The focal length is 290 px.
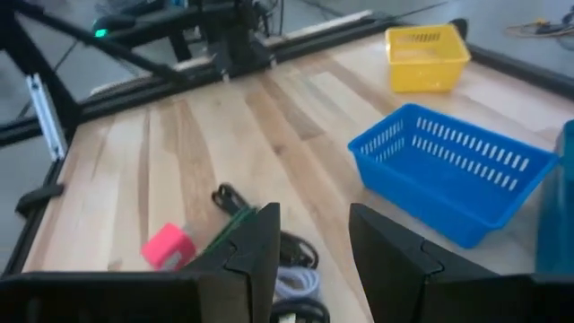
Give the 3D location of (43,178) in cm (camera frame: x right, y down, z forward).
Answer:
(-38.8, 2.2, 45.6)

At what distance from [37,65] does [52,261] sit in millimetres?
368

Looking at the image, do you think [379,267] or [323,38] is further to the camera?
[323,38]

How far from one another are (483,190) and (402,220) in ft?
0.32

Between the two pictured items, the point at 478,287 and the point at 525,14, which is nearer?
the point at 478,287

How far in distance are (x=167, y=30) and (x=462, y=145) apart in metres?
0.92

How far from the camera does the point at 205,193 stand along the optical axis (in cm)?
37.4

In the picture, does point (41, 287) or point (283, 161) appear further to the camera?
point (283, 161)

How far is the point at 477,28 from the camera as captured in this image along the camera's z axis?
2.64m

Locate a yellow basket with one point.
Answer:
[427,55]

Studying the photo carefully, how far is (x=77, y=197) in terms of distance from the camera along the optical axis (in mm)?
406

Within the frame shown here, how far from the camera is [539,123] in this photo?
0.38m

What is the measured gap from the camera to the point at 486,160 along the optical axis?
304 mm

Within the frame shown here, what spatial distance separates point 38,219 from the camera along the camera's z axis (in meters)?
0.39

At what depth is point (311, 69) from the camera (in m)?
0.60

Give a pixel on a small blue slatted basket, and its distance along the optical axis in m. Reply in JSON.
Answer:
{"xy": [449, 166], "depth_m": 0.338}

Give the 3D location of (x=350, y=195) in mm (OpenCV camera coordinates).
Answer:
(72, 36, 335)

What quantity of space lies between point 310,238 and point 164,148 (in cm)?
29.6

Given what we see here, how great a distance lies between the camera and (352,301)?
247 mm
